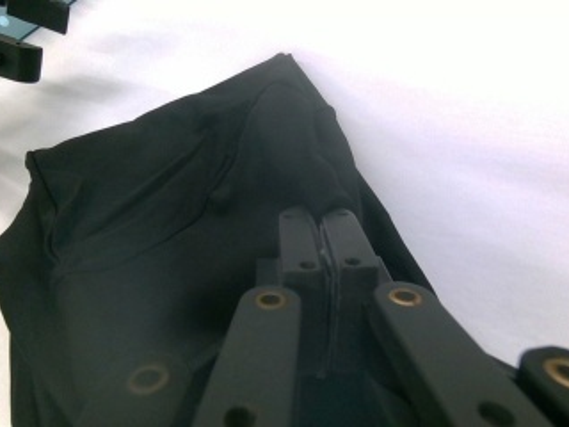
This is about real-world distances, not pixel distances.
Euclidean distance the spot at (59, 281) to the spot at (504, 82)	26.2 centimeters
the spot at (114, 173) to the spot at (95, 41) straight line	20.9 centimeters
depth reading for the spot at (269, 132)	20.7 centimeters
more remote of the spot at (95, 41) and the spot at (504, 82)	the spot at (95, 41)
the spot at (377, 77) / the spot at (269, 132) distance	8.8 centimeters
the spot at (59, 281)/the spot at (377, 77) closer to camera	the spot at (59, 281)
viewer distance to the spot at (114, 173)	22.6 centimeters
